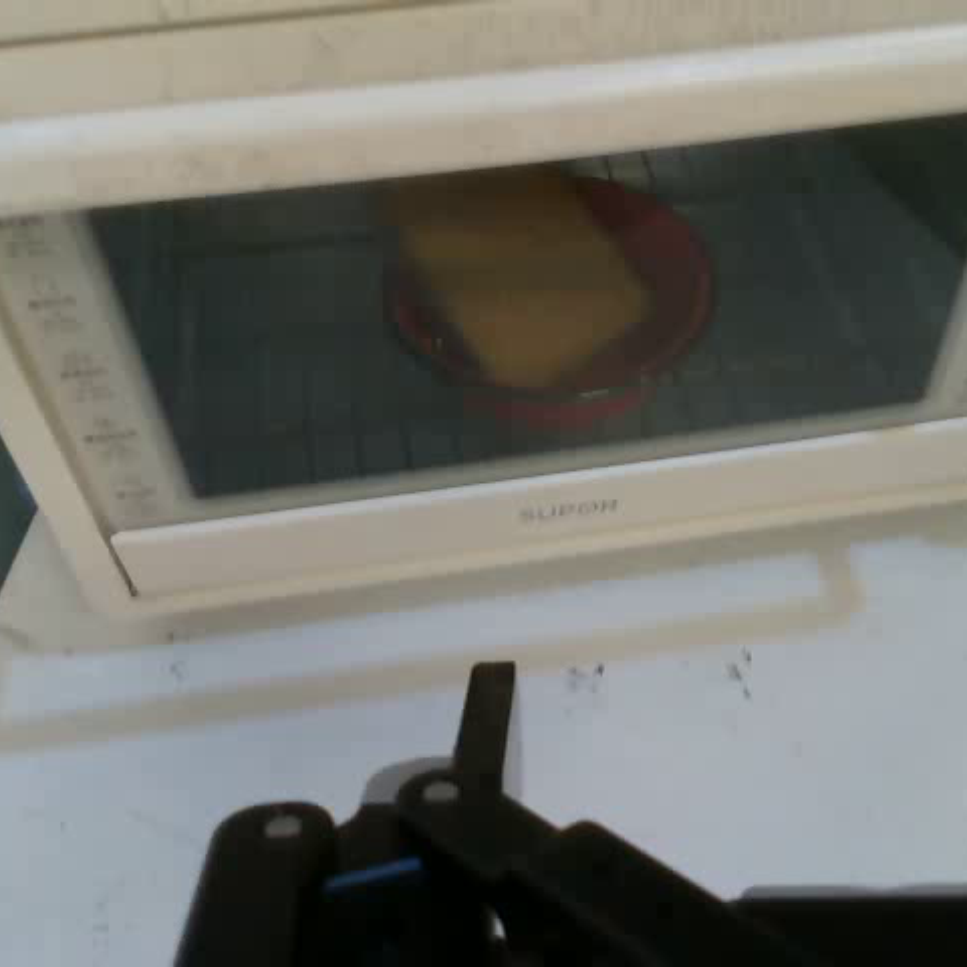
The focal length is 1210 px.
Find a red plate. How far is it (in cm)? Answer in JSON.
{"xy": [655, 240], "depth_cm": 44.1}
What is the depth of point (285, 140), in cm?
32.0
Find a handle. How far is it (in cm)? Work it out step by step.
Pixel: (736, 91)
Edge pixels: (562, 67), (572, 155)
Size in the image = √((572 - 562)² + (155 - 67)²) = 89 px
Actual size ≈ 2.3 cm
Depth = focal length × actual size / size in the image = 1210 × 2.3 / 89 = 31.3 cm
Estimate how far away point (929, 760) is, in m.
0.529
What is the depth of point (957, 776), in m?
0.524
